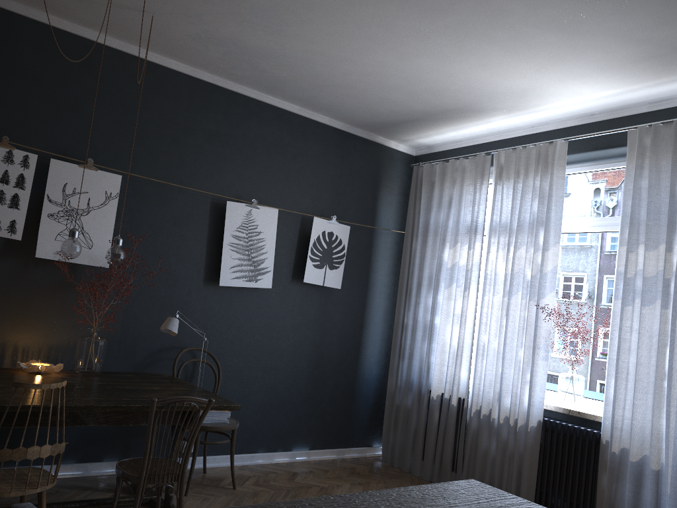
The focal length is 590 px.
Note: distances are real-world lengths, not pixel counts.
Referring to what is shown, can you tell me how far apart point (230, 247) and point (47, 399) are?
196cm

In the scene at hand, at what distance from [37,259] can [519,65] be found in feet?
11.0

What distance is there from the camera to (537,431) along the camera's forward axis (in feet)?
13.7

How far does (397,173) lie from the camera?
18.8 feet

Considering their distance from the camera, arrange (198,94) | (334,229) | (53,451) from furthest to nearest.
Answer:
1. (334,229)
2. (198,94)
3. (53,451)

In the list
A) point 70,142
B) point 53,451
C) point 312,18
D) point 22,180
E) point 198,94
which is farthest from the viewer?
point 198,94

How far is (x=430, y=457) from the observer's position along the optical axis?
490cm

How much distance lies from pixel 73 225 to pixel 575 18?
3.27m

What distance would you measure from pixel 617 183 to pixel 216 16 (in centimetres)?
308

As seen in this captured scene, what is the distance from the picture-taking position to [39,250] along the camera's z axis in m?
3.73

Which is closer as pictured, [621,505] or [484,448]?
[621,505]

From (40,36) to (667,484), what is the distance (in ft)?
15.6

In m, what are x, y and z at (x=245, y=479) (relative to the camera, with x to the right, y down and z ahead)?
(-0.69, 1.60, 4.35)

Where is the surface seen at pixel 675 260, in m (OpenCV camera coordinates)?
(2.07, -0.02, 3.60)

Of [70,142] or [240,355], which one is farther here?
[240,355]

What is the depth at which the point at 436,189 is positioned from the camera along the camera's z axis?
5.30 meters

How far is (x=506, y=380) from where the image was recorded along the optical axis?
440 cm

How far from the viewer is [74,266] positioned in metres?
3.96

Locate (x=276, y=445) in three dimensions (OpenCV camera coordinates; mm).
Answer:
(-521, 1534, 4940)

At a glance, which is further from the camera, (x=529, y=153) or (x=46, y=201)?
(x=529, y=153)

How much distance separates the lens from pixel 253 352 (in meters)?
4.80

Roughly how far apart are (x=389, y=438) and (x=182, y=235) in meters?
2.59

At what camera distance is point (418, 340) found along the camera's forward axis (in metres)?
5.27
